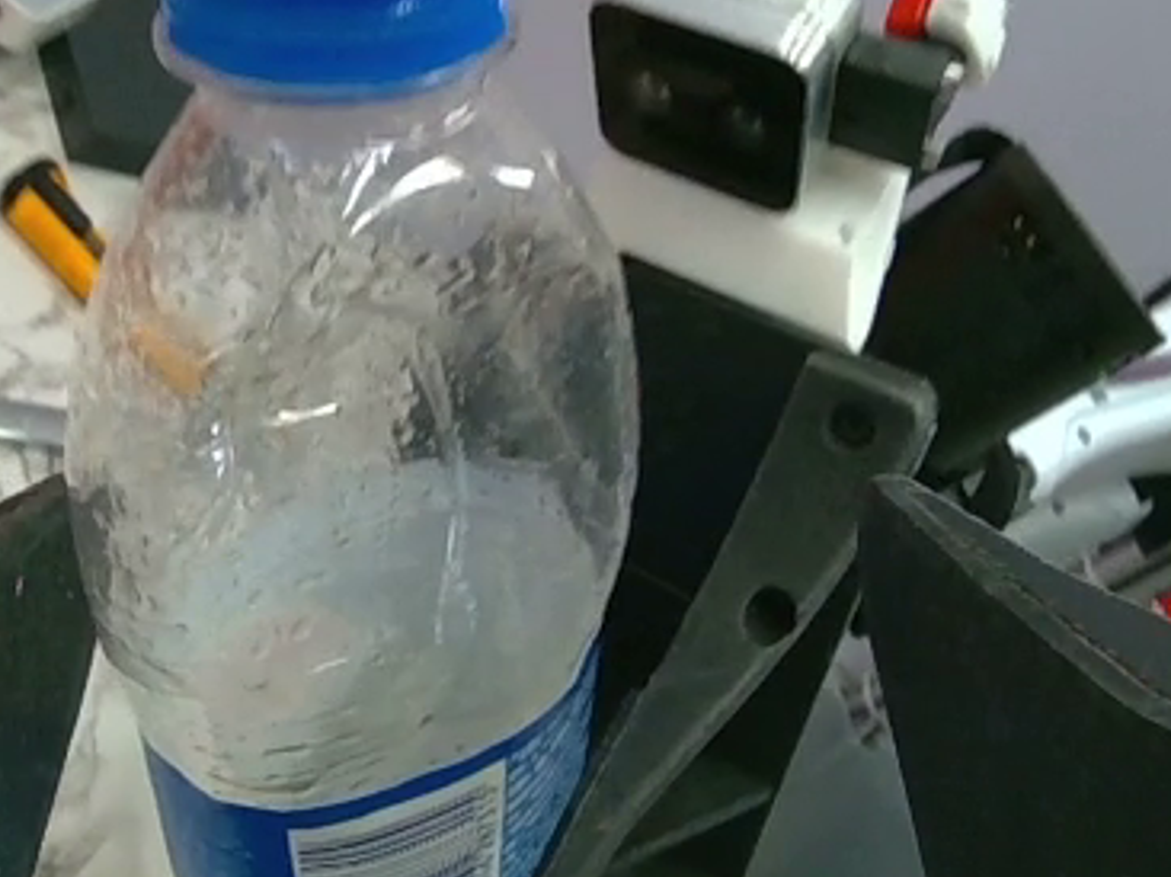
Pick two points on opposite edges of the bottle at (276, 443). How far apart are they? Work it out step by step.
Real size ~ 6.0 cm
Edge pixels: (68, 443), (635, 443)
Size in pixels = 635 - 68 = 567 px
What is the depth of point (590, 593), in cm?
14.2
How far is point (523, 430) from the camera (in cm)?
12.5
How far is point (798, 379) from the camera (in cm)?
19.6
